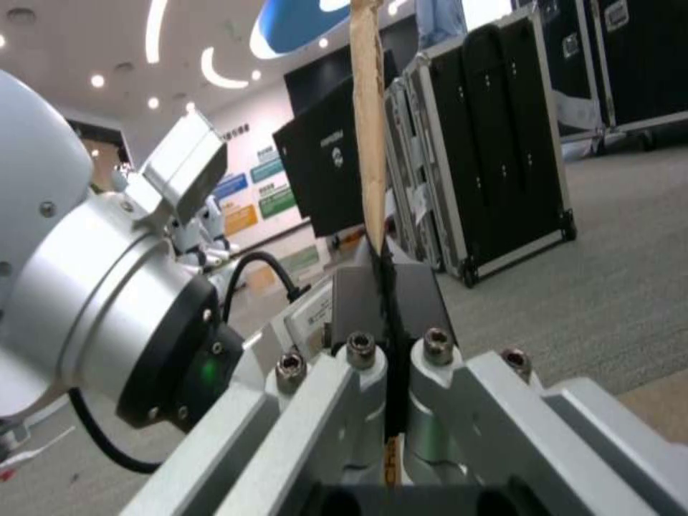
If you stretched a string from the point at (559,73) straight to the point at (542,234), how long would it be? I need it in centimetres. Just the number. 161.2
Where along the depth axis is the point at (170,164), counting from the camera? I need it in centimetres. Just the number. 25.0
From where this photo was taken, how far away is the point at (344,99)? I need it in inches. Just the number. 109.2
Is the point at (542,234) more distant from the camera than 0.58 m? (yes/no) Yes.
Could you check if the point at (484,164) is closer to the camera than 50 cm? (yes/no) No.
